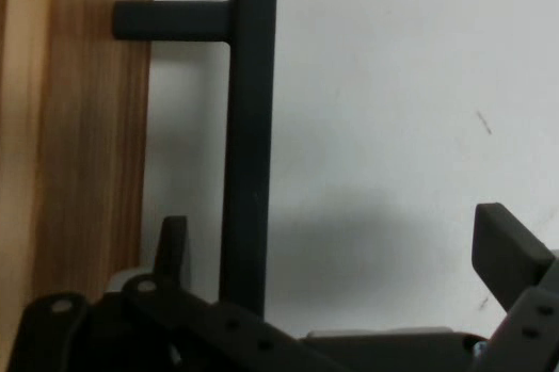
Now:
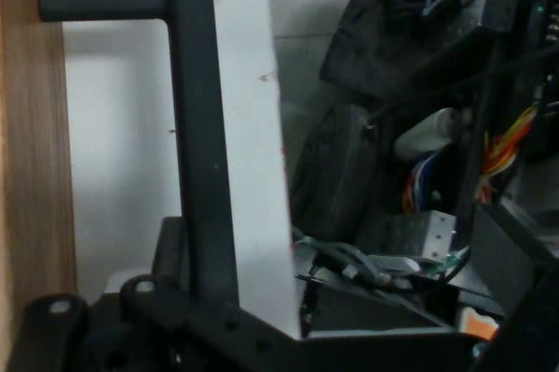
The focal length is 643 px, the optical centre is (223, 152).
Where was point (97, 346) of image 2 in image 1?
moved
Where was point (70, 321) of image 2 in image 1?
on the gripper
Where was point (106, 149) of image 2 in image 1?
out of view
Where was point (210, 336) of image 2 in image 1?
on the gripper
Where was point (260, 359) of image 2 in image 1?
on the gripper
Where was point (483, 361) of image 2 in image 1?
on the gripper
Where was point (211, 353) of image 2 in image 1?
on the gripper
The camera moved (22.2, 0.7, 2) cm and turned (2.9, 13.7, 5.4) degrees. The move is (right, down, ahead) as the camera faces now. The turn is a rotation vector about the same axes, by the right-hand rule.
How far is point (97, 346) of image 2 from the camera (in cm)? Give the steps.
Match in image 1: it moved, so can't triangulate
Depth ≈ 12.4 cm
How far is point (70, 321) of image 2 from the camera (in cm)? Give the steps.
Match in image 1: it moves with the camera, so can't triangulate
Depth ≈ 12.0 cm
